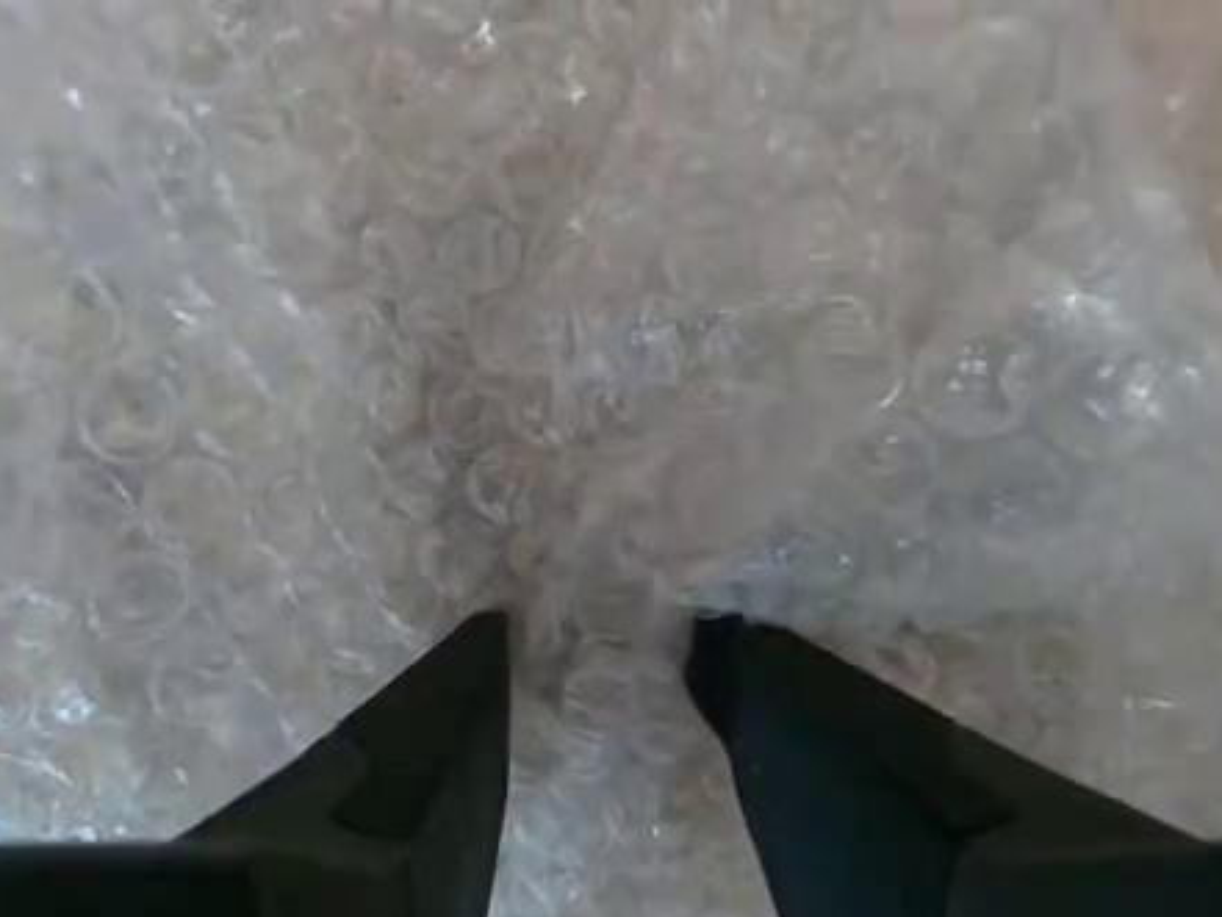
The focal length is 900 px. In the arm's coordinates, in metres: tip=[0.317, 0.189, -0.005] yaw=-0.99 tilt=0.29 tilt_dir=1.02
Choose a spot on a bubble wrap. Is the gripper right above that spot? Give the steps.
Bubble wrap: at (594, 644)
Spot straight below the gripper: (624, 654)
Offset right in the picture ≈ -0.004 m
Offset up in the picture ≈ 0.003 m
Picture right, in the arm's axes = (cos(yaw), sin(yaw)) = (cos(-0.99), sin(-0.99)) = (0.549, -0.836)
Picture up, in the arm's axes = (-sin(yaw), cos(yaw)) = (0.836, 0.549)
Move = offset right × picture right + offset up × picture up = -0.004 × (0.549, -0.836) + 0.003 × (0.836, 0.549) = (0.000, 0.005) m
Target = tip + move = (0.317, 0.189) + (0.000, 0.005) = (0.317, 0.194) m
Length of the move = √(0.000² + 0.005²) = 0.005 m
Lined up (within 0.02 m)? 0.005 < 0.02, so yes
